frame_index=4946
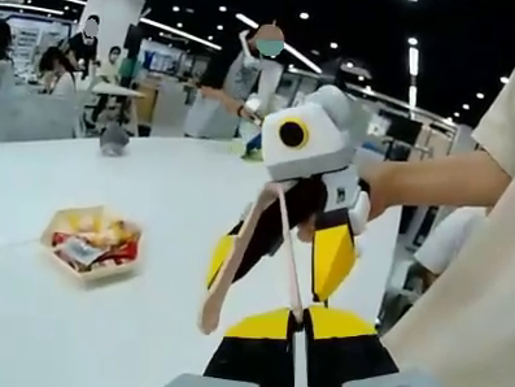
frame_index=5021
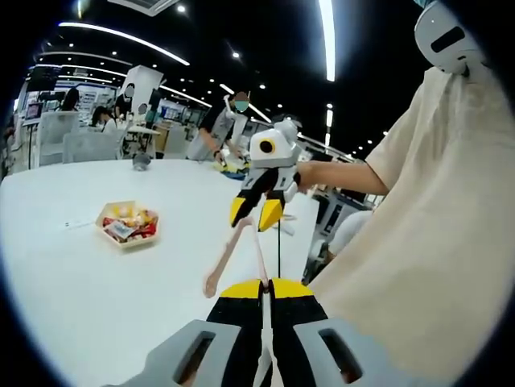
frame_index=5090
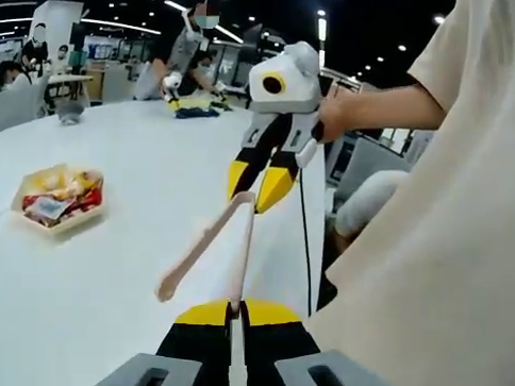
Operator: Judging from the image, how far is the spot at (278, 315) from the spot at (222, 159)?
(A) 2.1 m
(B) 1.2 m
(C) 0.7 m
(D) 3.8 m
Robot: (C) 0.7 m
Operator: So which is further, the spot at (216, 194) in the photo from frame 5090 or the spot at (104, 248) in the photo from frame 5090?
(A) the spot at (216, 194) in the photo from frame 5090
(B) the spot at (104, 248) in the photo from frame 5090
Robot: (A) the spot at (216, 194) in the photo from frame 5090
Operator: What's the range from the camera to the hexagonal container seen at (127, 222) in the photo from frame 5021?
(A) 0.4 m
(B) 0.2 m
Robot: (A) 0.4 m
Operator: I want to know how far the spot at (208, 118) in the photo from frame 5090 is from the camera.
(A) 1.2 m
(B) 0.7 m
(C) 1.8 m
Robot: (A) 1.2 m
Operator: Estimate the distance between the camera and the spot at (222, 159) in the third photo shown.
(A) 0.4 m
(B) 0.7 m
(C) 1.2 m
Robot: (B) 0.7 m
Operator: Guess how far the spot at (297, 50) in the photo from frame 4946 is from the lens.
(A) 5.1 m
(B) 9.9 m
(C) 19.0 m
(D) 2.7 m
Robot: (A) 5.1 m
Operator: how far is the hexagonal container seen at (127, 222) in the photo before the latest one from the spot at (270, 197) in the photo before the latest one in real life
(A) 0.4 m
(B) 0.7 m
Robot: (A) 0.4 m
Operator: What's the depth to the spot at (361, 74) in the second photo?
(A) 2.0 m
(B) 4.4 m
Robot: (A) 2.0 m
